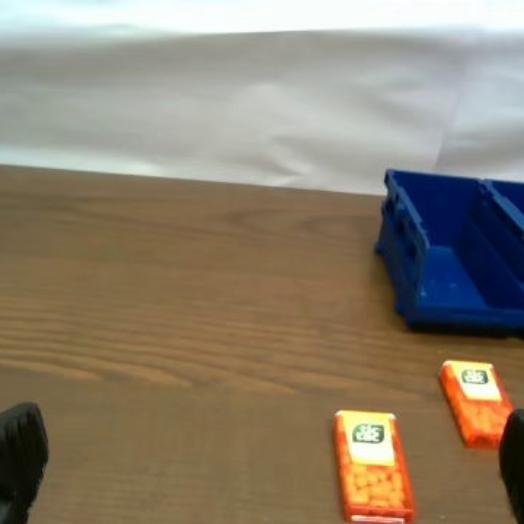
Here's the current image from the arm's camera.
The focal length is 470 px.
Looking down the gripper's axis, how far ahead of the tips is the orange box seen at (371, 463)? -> About 4.7 in
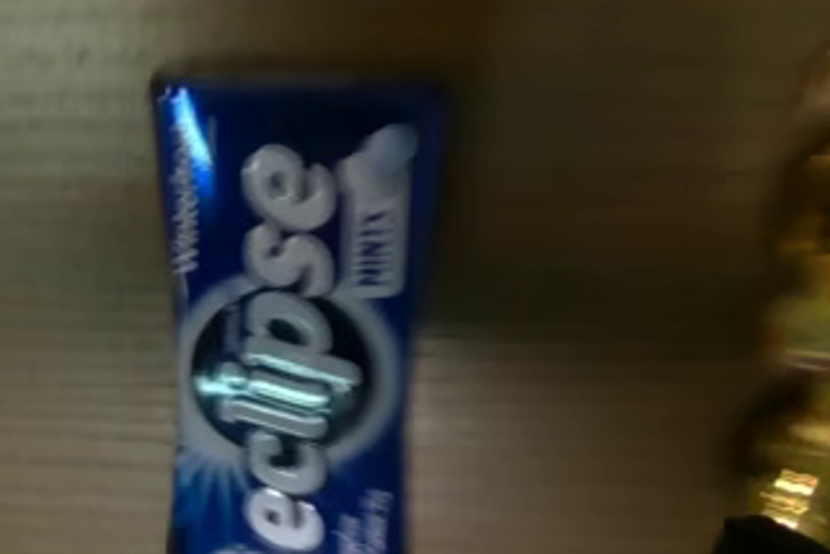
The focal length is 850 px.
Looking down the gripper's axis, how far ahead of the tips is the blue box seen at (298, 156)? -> About 1.0 in
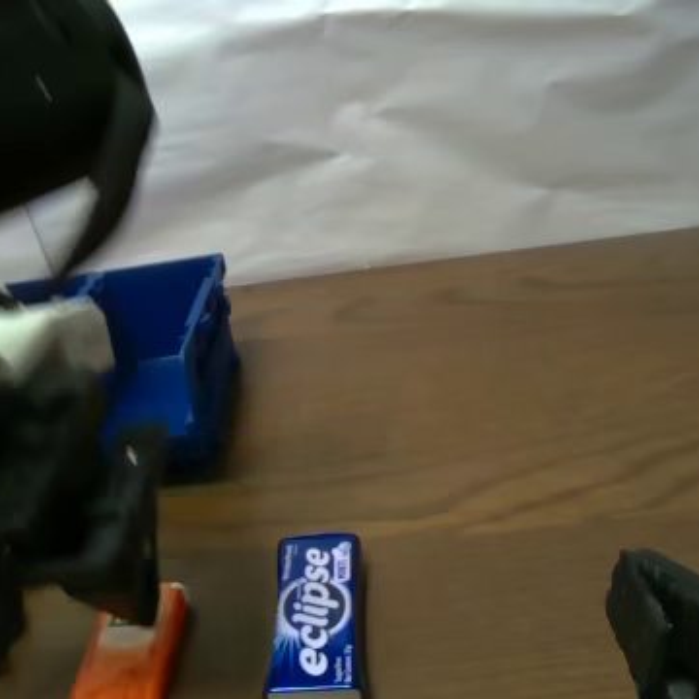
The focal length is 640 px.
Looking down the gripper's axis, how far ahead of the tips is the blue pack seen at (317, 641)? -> About 3.6 in
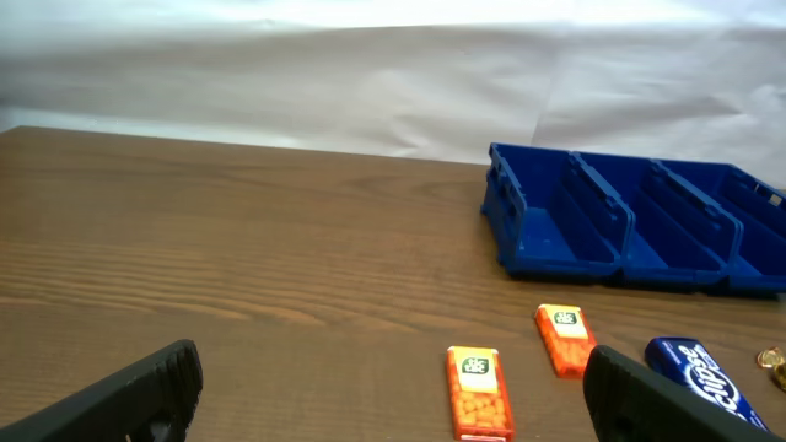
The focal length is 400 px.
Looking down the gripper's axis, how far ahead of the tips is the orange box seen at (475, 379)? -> About 5.1 in
